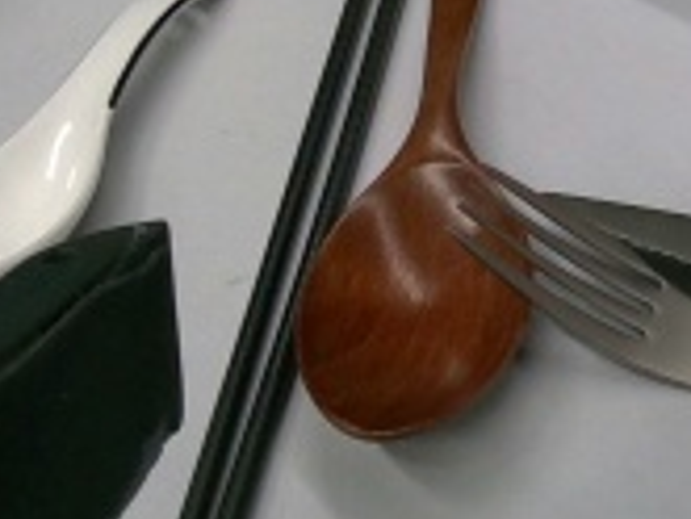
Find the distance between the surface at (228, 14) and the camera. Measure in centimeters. That's 26.1 cm.
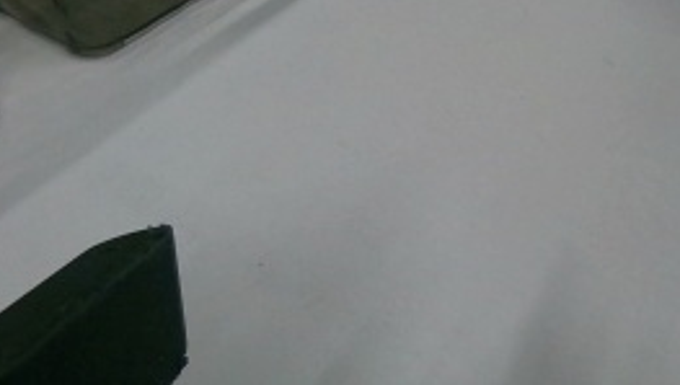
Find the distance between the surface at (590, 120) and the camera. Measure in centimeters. That's 19.9 cm.
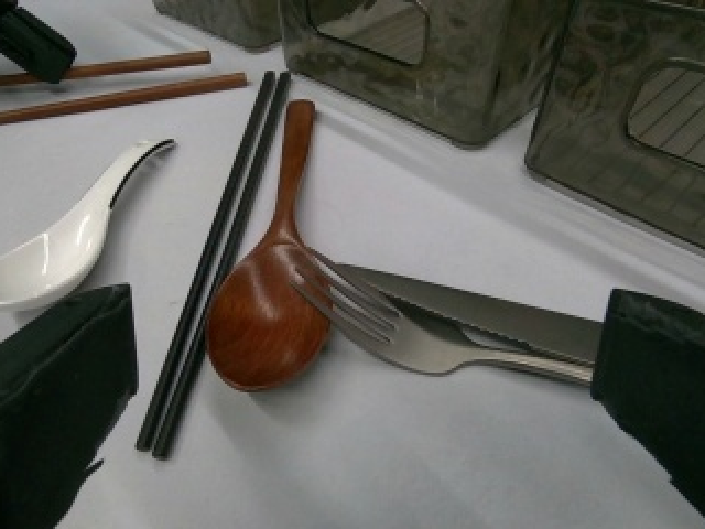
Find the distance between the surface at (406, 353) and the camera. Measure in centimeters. That's 16.0 cm.
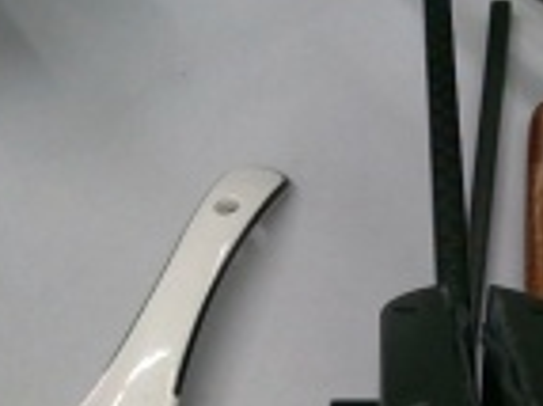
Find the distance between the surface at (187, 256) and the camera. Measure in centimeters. That's 19.7 cm.
